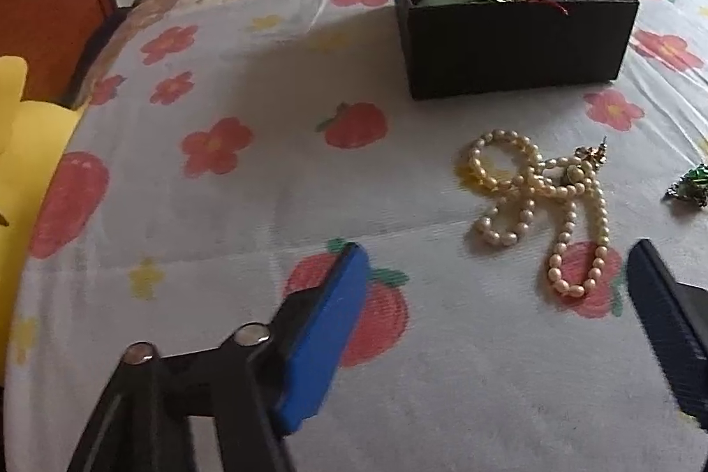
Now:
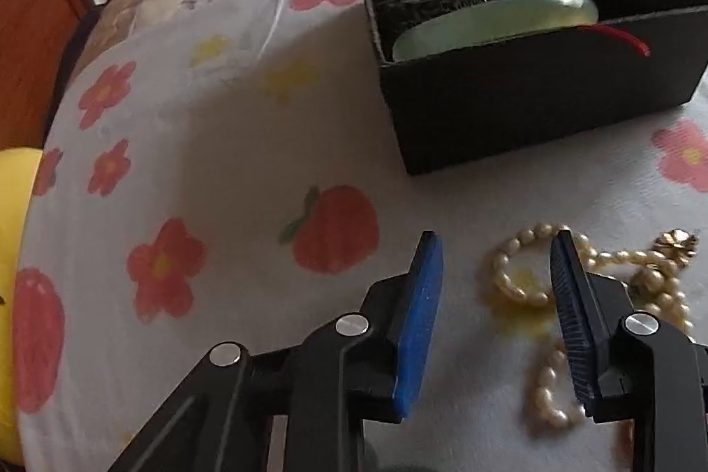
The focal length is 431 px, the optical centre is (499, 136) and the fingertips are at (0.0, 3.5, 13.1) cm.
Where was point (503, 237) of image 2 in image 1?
[473, 138]
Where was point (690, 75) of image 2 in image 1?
[611, 55]
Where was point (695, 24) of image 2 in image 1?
[609, 12]
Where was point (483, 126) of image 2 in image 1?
[466, 66]
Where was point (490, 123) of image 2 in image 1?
[471, 64]
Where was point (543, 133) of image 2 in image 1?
[506, 81]
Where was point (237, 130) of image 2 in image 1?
[287, 69]
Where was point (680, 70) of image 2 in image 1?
[603, 49]
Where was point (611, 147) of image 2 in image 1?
[554, 98]
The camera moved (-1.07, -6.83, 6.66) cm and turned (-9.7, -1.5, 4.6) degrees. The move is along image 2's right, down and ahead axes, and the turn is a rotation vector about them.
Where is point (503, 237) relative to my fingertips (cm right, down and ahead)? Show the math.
Same point in image 1: (473, 138)
Lens distortion: small
Corrected for the turn = (473, 138) rotated by (9.7, 1.5, -4.6) degrees = (481, 66)
Disparity in y = 66 - 237 = -171 px
Pixels from centre = 66 - 136 = -70 px
Depth = (focal length * move down - pixels from centre * move ahead) / disparity = (431 * (-6.83) - (-70) * 6.66) / (-171) = (-2943.73 - (-466.2)) / (-171) = -2477.53 / (-171) = 14.5 cm
Right of the camera = (x - centre x) * depth / focal length = (503 - 499) * 14.5 / 431 = 0.1 cm
Down from the camera = (y - centre y) * depth / focal length = (237 - 136) * 14.5 / 431 = 3.4 cm
Offset = (right, down, depth) - fingertips = (0.1, 3.4, 14.5) - (0.0, 3.5, 13.1) = (0.1, -0.1, 1.4) cm
Is that point where the fingertips would close? maybe
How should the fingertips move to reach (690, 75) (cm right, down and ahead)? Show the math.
Same point in image 1: (611, 55)
Lens distortion: significant, but it mostly cancels in the depth
Corrected for the turn = (611, 55) rotated by (9.7, 1.5, -4.6) degrees = (619, -35)
Disparity in y = -35 - 75 = -110 px
Pixels from centre = -35 - 136 = -171 px
Depth = (focal length * move down - pixels from centre * move ahead) / disparity = (431 * (-6.83) - (-171) * 6.66) / (-110) = (-2943.73 - (-1138.86)) / (-110) = -1804.87 / (-110) = 16.4 cm
Right of the camera: about 7.9 cm
Down from the camera: about -2.5 cm
Offset = (right, down, depth) - fingertips = (7.9, -2.5, 16.4) - (0.0, 3.5, 13.1) = (7.9, -6.0, 3.3) cm
Is that point where the fingertips would close? no
